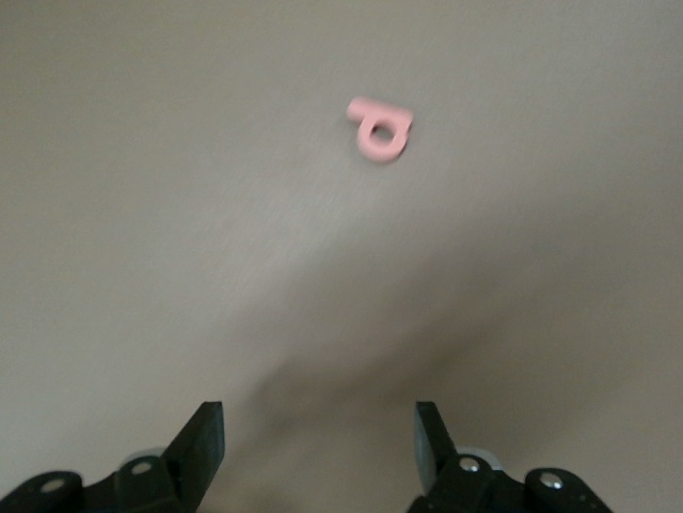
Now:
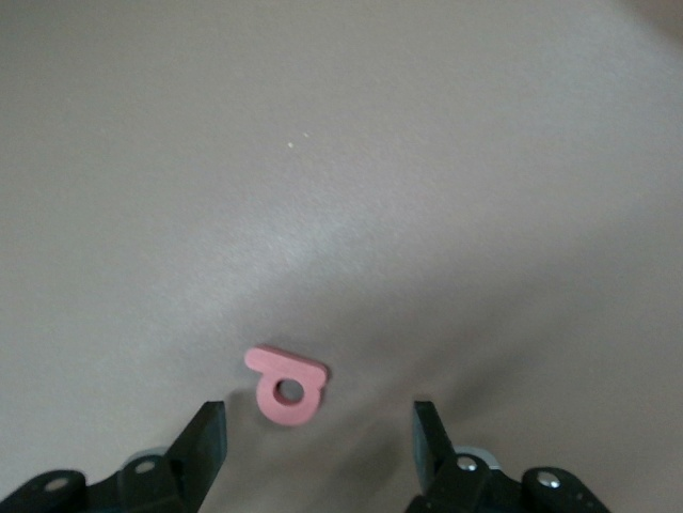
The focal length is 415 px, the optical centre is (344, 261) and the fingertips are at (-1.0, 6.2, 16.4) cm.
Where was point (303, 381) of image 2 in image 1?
[396, 119]
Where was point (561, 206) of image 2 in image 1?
out of view
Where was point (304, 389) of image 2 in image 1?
[395, 132]
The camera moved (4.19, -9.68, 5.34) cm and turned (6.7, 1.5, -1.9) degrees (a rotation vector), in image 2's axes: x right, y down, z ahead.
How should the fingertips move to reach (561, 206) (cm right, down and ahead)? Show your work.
In image 1: out of view, so can't triangulate
Depth ≈ 16.9 cm
Right of the camera = (x - centre x) * depth / focal length = (561 - 344) * 16.9 / 415 = 8.8 cm
Down from the camera = (y - centre y) * depth / focal length = (206 - 261) * 16.9 / 415 = -2.2 cm
From the fingertips = (right, down, depth) - fingertips = (8.8, -2.2, 16.9) - (-1.0, 6.2, 16.4) = (9.8, -8.4, 0.5) cm
Would closing now pinch that exact spot? no
